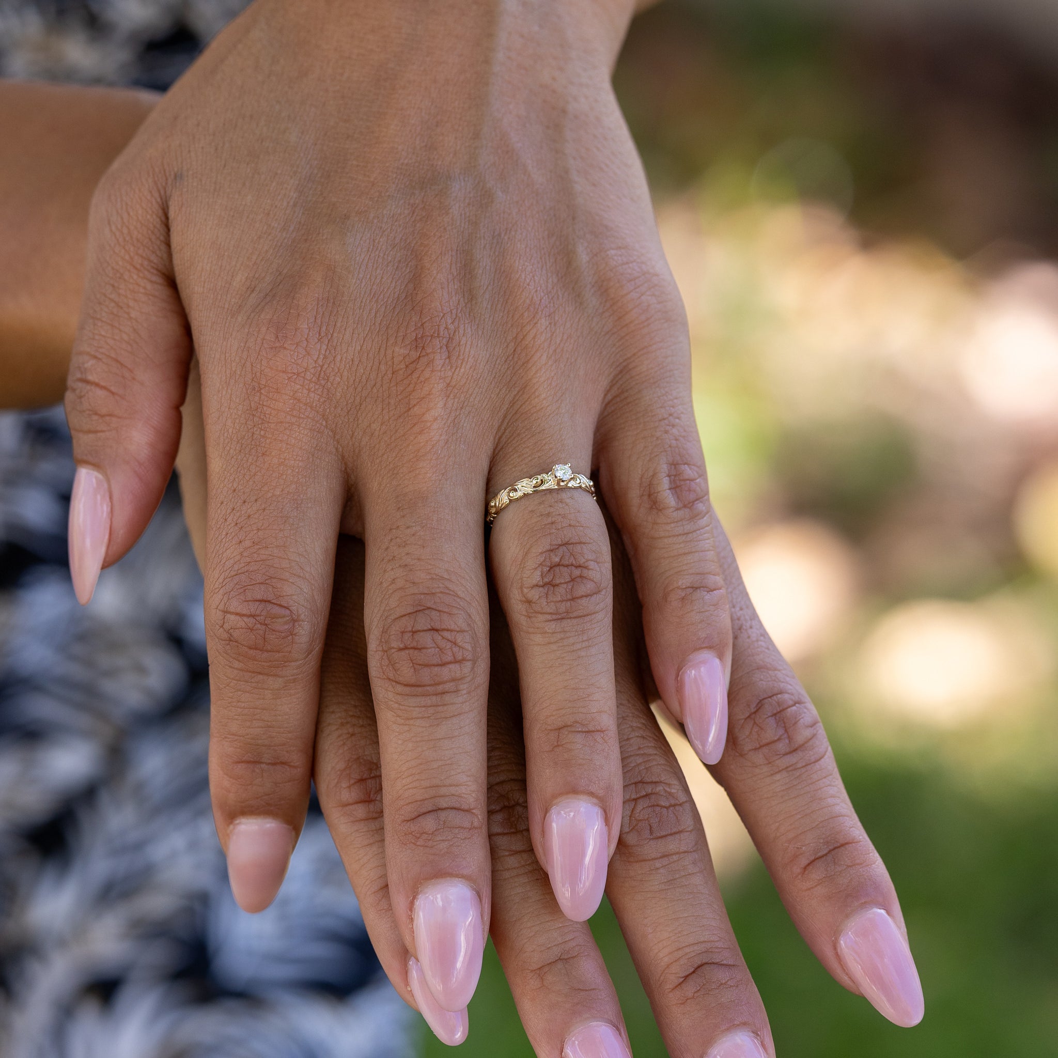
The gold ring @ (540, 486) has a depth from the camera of 27.1 cm.
